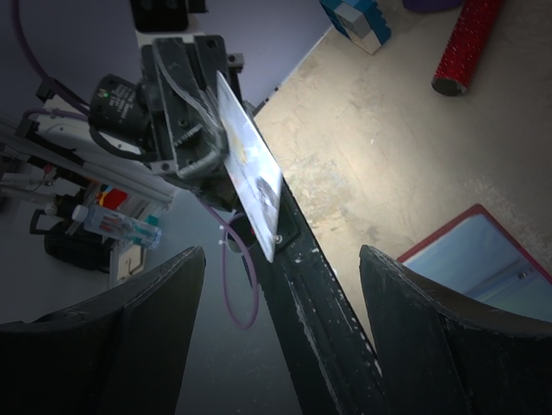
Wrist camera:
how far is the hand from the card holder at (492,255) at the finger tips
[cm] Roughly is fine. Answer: 25 centimetres
